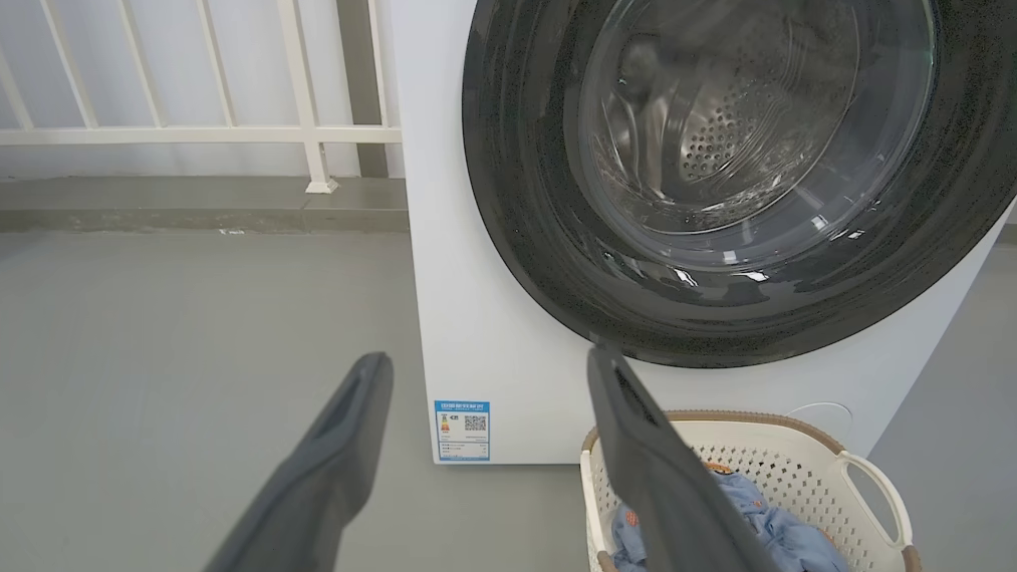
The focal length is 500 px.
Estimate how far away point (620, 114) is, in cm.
44.0
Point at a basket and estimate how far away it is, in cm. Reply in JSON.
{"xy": [783, 453], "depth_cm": 54.9}
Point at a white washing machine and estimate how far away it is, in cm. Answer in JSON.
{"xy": [730, 108], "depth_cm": 44.7}
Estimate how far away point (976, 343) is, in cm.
88.4
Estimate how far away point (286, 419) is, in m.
0.704
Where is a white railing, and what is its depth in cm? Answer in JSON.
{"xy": [341, 133], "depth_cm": 121.8}
